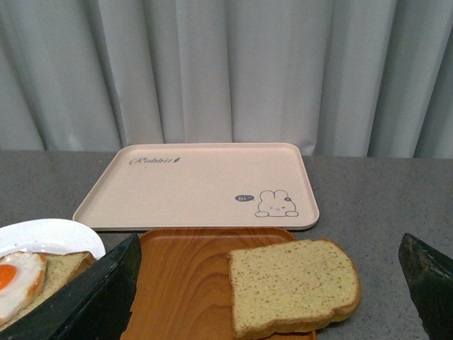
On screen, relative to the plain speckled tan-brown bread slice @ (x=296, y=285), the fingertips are higher.
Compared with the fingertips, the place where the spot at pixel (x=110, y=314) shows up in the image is lower.
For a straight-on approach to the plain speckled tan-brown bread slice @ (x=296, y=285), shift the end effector 5.6 cm right and 21.3 cm down.
